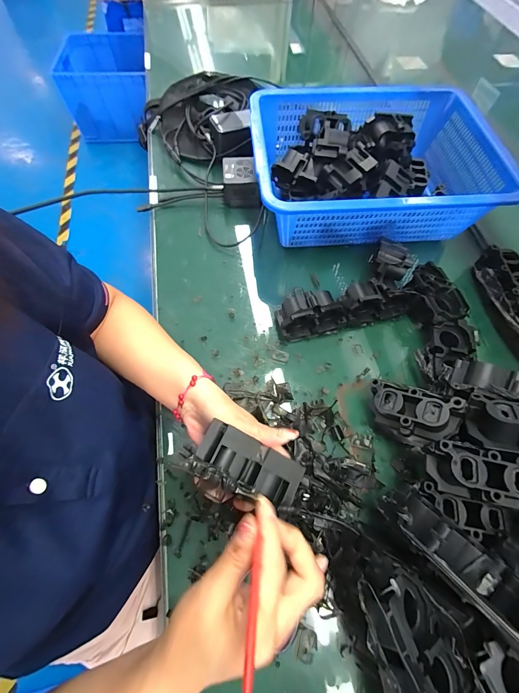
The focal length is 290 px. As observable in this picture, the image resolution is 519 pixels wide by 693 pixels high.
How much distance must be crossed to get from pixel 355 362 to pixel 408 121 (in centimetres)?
45.9

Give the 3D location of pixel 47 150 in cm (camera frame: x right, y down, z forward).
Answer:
(-144.1, -133.1, 196.8)

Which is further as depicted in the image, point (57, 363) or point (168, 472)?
point (168, 472)

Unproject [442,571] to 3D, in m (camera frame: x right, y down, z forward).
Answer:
(0.159, 0.196, 0.257)

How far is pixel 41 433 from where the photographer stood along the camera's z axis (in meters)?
0.230

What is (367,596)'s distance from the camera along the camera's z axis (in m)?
0.256

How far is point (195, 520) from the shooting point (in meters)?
0.344

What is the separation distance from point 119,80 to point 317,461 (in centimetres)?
242.9

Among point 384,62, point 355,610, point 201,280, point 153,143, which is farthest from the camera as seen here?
point 384,62

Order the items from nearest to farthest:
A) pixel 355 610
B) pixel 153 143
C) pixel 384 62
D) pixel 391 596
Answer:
pixel 391 596 → pixel 355 610 → pixel 153 143 → pixel 384 62

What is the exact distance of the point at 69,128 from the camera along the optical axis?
2.080m

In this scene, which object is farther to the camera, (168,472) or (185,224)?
(185,224)

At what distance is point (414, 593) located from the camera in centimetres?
25.7

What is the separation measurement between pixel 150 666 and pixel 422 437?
0.327 metres

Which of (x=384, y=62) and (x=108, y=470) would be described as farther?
(x=384, y=62)

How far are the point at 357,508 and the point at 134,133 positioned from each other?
247.1 cm

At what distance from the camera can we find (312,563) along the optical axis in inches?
7.86

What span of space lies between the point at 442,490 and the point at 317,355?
0.714ft

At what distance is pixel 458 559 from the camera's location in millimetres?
259

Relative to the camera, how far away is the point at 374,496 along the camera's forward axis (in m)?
0.364

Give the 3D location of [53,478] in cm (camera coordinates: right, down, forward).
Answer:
(-16.6, 10.6, 23.3)

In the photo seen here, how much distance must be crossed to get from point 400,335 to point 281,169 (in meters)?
0.352

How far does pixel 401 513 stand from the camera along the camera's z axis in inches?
11.62
